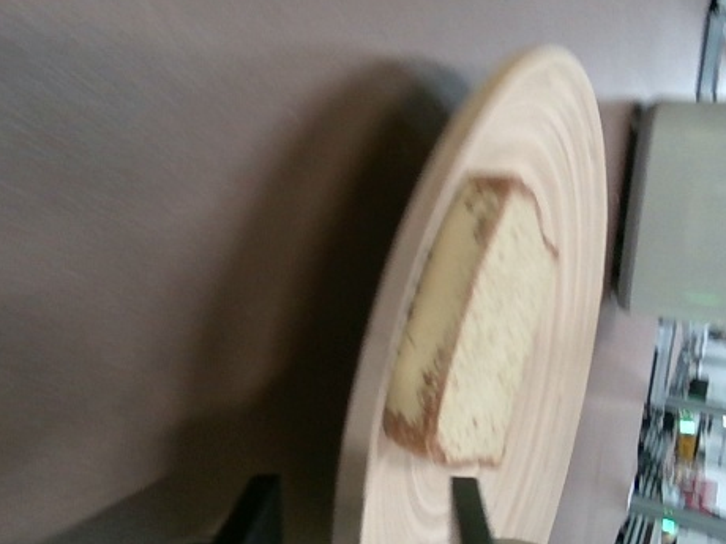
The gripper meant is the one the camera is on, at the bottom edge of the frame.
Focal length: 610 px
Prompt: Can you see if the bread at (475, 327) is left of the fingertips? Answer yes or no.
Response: no

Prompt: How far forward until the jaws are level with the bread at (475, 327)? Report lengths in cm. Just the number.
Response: 4.4

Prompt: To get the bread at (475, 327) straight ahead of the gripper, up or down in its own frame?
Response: up

